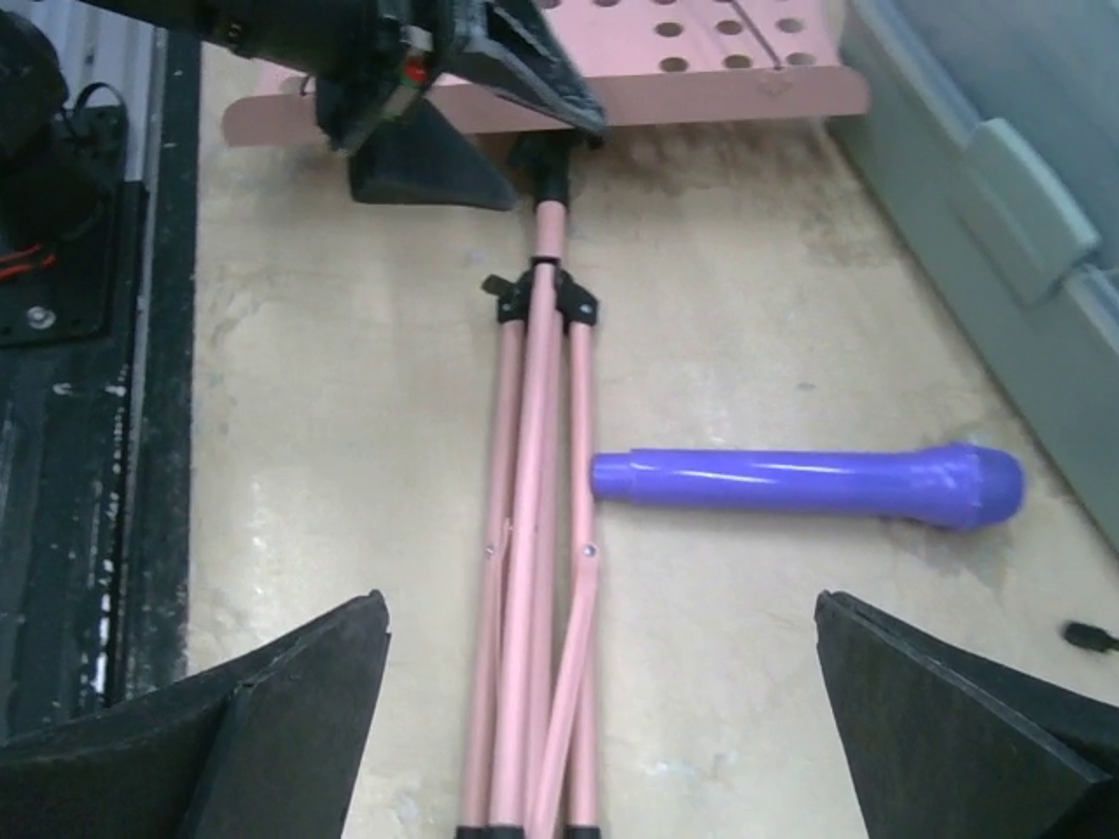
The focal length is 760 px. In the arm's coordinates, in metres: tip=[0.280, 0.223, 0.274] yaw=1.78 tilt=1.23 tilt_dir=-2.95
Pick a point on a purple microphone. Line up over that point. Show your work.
Purple microphone: at (952, 485)
Spot straight below the gripper: (577, 749)
Error right in the picture ≈ 0.196 m
Error up in the picture ≈ 0.126 m
Picture right, in the arm's axes = (cos(yaw), sin(yaw)) = (cos(1.78), sin(1.78)) = (-0.208, 0.978)
Picture up, in the arm's axes = (-sin(yaw), cos(yaw)) = (-0.978, -0.208)
Move = error right × picture right + error up × picture up = 0.196 × (-0.208, 0.978) + 0.126 × (-0.978, -0.208) = (-0.164, 0.165) m
Target = tip + move = (0.280, 0.223) + (-0.164, 0.165) = (0.116, 0.388) m
Distance to move = √((-0.164)² + 0.165²) = 0.233 m
Lined up before moving (within 0.02 m)? 0.233 ≥ 0.02, so no
